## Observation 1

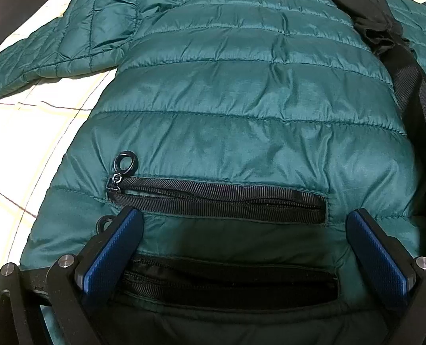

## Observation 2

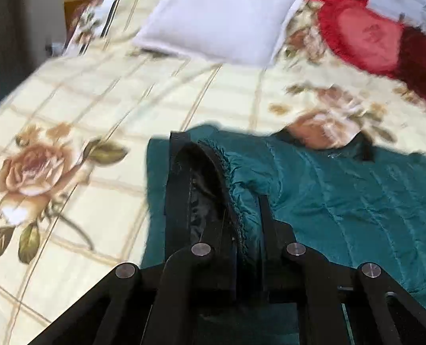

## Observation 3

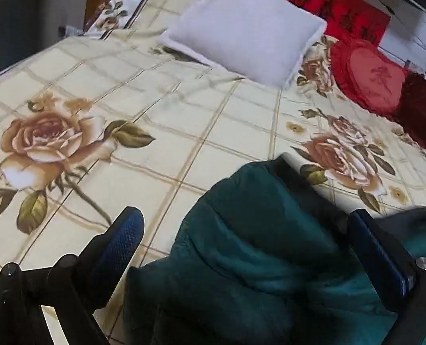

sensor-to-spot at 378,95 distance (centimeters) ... 81.7
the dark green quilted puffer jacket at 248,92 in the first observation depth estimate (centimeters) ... 13.3
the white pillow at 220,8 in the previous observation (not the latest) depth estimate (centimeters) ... 55.8
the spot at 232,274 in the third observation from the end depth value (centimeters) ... 9.2
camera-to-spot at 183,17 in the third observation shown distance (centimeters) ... 60.4
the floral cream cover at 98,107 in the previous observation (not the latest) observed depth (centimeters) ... 41.4
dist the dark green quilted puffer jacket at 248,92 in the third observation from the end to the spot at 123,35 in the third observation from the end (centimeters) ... 15.7
